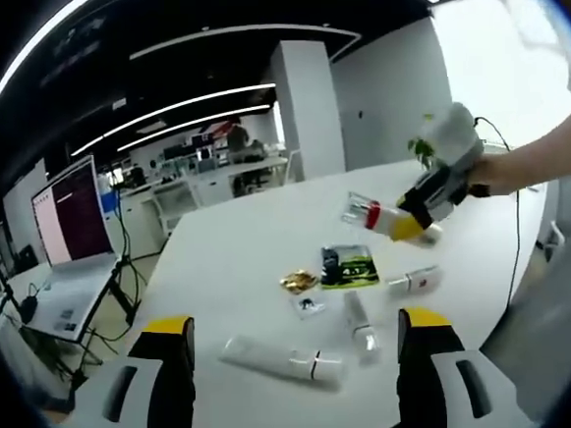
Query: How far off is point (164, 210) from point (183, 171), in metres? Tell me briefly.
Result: Around 2.84 m.
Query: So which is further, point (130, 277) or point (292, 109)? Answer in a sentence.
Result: Point (292, 109) is farther.
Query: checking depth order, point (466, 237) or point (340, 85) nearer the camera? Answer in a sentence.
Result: Pretty sure it's point (466, 237).
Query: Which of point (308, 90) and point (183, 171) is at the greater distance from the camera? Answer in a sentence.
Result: That would be point (183, 171).
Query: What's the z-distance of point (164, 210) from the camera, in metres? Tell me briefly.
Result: Maybe 1.88 m.
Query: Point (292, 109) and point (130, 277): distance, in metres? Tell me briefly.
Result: Estimated: 3.10 m.
